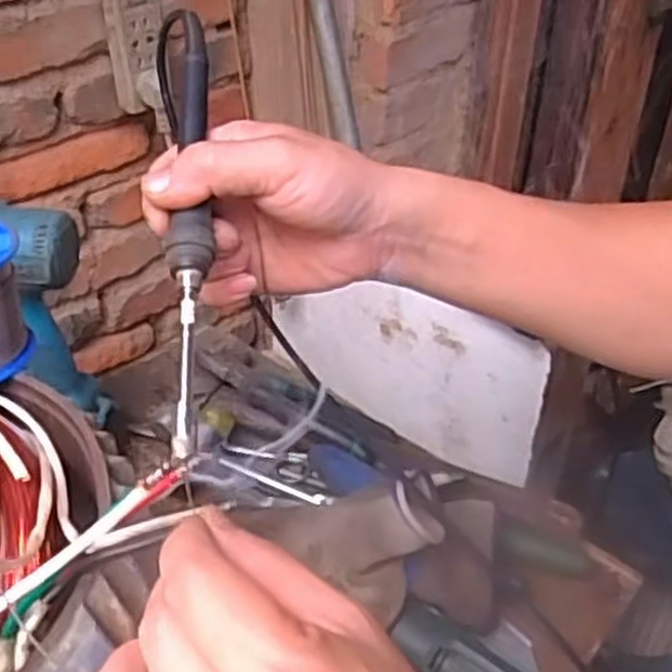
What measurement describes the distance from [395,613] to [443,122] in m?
0.650

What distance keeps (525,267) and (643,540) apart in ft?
3.072

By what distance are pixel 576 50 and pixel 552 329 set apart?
674 mm

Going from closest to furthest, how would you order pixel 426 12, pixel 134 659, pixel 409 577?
1. pixel 134 659
2. pixel 409 577
3. pixel 426 12

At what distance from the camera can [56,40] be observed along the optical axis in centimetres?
78.9

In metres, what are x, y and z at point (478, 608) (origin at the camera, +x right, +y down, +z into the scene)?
(0.093, 0.178, 0.570)

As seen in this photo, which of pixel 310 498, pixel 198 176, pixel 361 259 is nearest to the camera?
pixel 198 176

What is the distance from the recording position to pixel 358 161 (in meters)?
0.376

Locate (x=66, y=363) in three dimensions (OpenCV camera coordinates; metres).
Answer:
(-0.212, 0.021, 0.649)

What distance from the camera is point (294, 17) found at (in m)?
0.903

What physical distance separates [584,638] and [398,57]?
0.597 metres

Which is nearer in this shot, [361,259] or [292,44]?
[361,259]

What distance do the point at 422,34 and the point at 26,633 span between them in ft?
2.557

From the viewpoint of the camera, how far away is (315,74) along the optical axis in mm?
907

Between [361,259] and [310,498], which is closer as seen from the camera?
[361,259]

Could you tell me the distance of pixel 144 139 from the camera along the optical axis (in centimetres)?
92.0

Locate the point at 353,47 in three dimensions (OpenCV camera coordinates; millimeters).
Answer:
(19, -309, 881)

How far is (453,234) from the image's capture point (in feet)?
1.327

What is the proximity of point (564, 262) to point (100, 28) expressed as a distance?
59.8cm

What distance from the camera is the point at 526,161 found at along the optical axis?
106.0cm

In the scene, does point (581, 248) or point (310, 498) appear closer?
point (581, 248)

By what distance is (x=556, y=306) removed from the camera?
0.422m

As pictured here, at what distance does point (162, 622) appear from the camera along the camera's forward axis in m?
0.253
